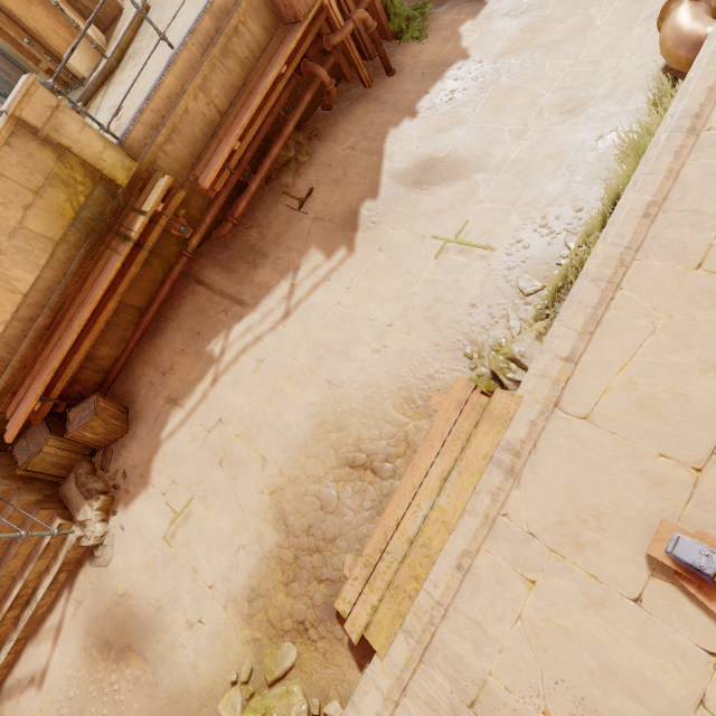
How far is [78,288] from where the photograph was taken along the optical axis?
5895 mm

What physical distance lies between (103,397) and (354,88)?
8008 millimetres

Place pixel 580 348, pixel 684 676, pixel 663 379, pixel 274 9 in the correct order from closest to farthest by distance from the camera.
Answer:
1. pixel 684 676
2. pixel 663 379
3. pixel 580 348
4. pixel 274 9

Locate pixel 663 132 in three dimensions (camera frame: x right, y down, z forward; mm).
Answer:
(3072, -2263, 3594)

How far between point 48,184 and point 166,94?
233 cm

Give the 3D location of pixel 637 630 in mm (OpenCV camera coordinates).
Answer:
(2009, 1960, 2576)

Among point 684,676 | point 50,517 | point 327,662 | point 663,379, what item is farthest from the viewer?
point 50,517

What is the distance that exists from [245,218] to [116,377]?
12.9 ft

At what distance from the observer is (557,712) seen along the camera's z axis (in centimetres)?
264

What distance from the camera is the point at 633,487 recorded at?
284 centimetres

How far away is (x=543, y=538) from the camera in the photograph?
3018 millimetres

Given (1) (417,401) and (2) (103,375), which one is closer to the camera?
(1) (417,401)

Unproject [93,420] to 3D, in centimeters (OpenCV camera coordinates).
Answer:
(-415, 97, 562)

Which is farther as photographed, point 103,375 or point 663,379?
point 103,375

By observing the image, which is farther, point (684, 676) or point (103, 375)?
point (103, 375)

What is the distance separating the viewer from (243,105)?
6418 mm

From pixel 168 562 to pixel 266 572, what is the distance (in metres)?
1.57

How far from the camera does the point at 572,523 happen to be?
9.70 ft

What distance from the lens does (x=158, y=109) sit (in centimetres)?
587

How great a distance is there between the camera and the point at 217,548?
15.7 ft

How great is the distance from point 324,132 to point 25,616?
9776mm

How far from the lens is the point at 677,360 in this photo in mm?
2969

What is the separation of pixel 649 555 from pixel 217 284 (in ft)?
23.1
